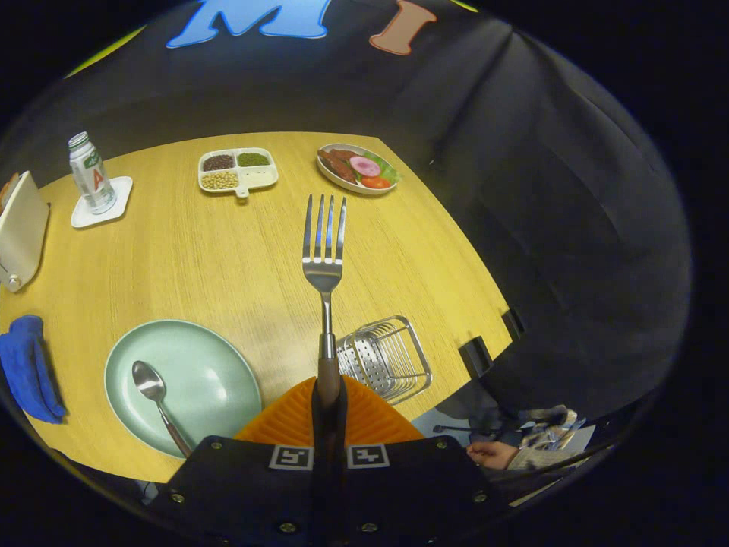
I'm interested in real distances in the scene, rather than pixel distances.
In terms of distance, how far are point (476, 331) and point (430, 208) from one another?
1.250 feet

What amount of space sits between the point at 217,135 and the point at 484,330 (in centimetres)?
86.5

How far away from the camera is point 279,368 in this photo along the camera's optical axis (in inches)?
10.87

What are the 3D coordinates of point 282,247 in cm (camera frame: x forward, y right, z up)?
(37.7, -13.2, 4.9)

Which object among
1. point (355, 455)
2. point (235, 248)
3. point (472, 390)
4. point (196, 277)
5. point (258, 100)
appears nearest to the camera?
point (355, 455)

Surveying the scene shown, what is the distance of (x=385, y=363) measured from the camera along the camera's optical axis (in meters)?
0.324

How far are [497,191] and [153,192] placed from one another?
95.8 centimetres

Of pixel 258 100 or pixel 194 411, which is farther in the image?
pixel 258 100

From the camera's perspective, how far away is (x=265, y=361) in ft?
0.898

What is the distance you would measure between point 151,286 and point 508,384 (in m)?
1.490

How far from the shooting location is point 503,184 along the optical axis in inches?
26.54

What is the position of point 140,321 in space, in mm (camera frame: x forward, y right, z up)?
(213, -291, -73)

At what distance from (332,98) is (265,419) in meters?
0.780

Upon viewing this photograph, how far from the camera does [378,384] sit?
0.990ft

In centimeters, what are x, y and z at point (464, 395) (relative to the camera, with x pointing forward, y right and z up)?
(125.0, 65.3, -85.5)

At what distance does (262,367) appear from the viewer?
0.267 m

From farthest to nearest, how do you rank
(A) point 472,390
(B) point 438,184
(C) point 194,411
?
(A) point 472,390, (B) point 438,184, (C) point 194,411

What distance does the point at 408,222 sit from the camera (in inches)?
21.50

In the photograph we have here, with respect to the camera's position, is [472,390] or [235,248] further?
[472,390]

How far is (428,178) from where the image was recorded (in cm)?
88.3

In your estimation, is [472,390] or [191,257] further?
[472,390]

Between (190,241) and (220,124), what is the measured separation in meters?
0.432

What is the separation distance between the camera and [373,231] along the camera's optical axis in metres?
0.480
